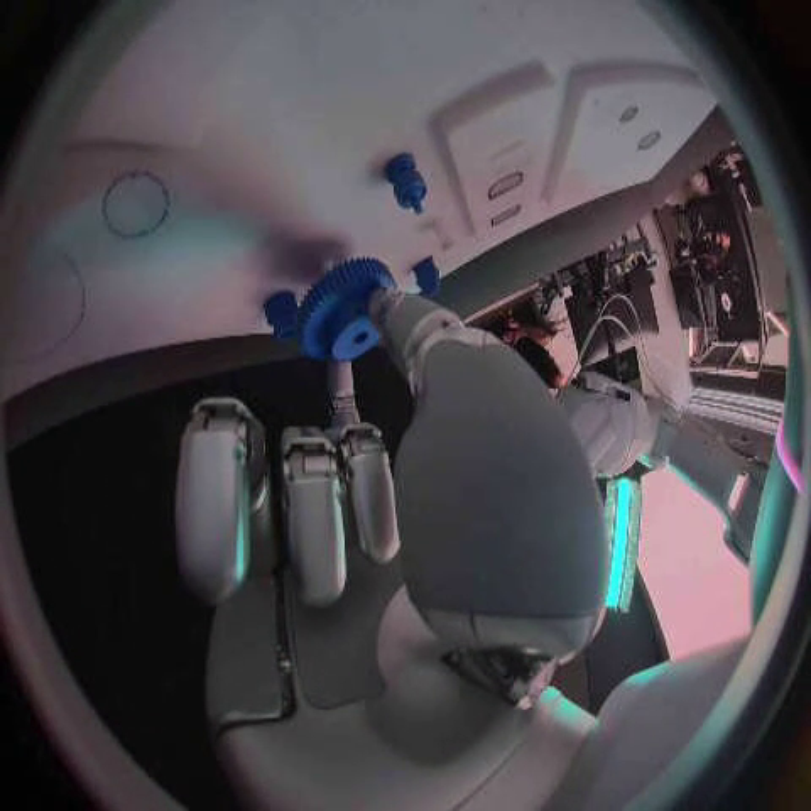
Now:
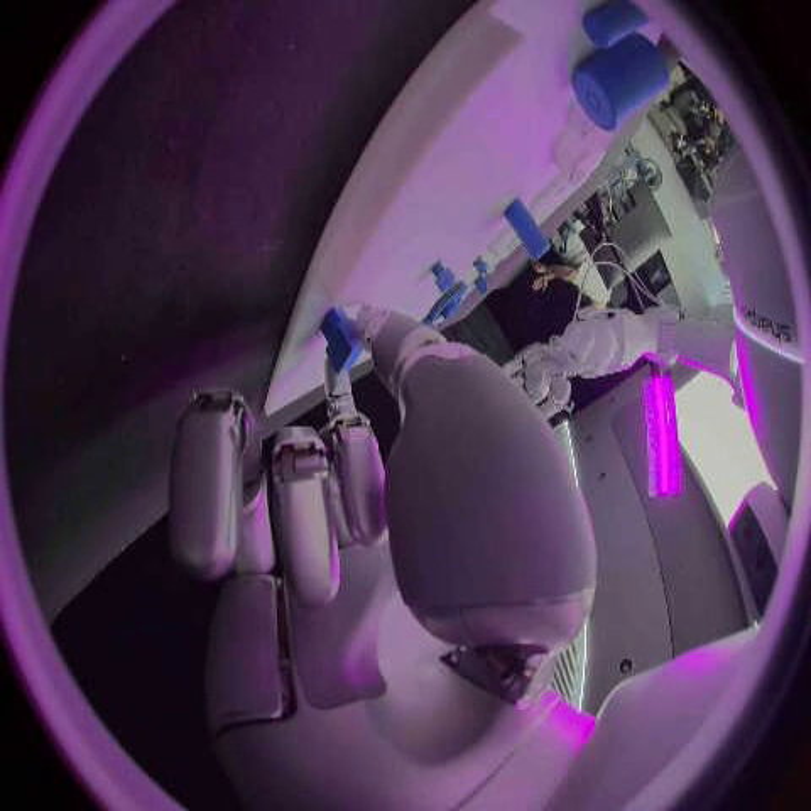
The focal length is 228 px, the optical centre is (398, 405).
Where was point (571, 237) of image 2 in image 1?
[557, 300]
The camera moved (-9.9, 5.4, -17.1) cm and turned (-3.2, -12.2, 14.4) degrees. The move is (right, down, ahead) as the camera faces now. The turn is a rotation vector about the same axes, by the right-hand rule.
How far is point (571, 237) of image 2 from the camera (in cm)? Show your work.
Same point in image 1: (557, 300)
Lens distortion: too large to triangulate
Estimated depth ~ 104.3 cm
